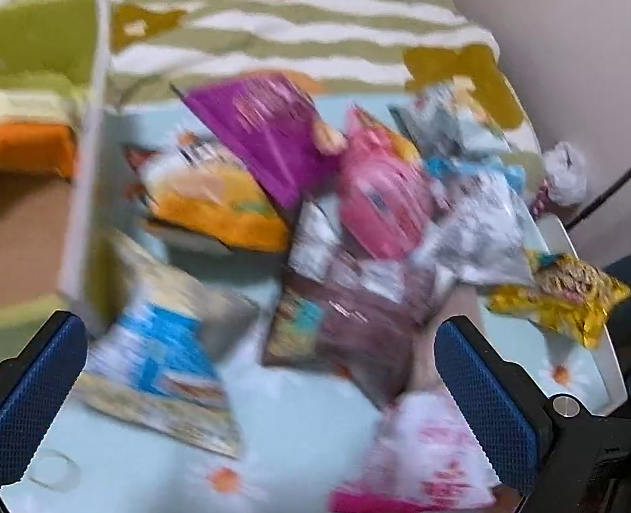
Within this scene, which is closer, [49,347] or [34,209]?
[49,347]

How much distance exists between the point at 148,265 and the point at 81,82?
251mm

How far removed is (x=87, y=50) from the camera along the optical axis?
317 millimetres

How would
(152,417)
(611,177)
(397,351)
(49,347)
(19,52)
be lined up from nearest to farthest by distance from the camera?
(49,347) → (152,417) → (397,351) → (19,52) → (611,177)

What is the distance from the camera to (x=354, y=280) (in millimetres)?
241

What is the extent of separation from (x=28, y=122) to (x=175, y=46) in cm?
47.8

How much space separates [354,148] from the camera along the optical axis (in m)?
0.291

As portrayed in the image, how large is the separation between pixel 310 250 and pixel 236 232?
51 millimetres

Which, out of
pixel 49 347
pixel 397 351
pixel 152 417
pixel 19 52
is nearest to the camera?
pixel 49 347

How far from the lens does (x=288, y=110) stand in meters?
0.294

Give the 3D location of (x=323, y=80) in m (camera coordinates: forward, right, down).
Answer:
(0.700, 0.020, -0.315)

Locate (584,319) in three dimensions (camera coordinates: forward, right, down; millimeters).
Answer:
(266, 206, 54)

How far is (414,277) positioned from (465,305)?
2.78 inches

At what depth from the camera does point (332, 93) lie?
686mm

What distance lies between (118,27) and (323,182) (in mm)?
695

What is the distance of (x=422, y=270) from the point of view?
261 millimetres

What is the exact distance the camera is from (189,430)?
0.220m

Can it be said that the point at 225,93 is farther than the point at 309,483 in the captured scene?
Yes

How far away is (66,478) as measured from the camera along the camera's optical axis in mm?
214

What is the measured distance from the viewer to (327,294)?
240 millimetres

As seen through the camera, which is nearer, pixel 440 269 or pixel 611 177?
pixel 440 269

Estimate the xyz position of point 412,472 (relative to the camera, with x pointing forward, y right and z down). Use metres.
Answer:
(0.215, 0.059, 0.127)

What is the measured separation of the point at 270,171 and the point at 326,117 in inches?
6.19
